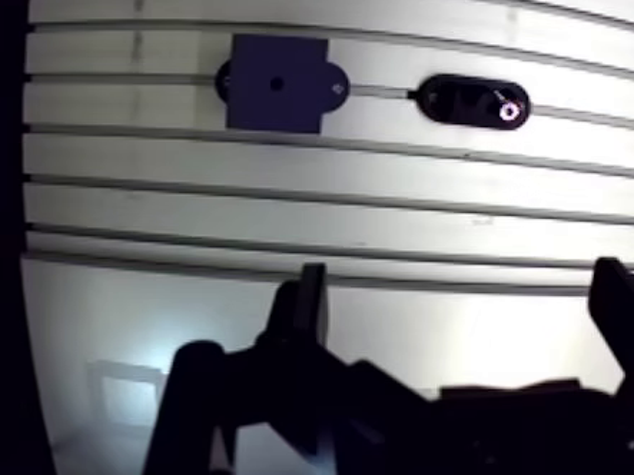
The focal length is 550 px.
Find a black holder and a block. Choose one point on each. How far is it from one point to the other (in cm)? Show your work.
Black holder: at (455, 99), depth ≈ 47.9 cm
Block: at (309, 99), depth ≈ 41.3 cm
Difference in the image plane ≈ 12.4 cm
Depth difference = 47.9 - 41.3 = 6.6 cm
Total distance = √(difference in the image plane² + depth difference²) = √(12.4² + 6.6²) = 14.0 cm
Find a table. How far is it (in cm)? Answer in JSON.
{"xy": [377, 231], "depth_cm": 51.2}
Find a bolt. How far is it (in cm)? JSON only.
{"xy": [511, 110], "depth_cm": 44.9}
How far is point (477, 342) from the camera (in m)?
0.533
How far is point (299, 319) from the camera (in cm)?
13.4
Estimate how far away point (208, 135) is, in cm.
48.6
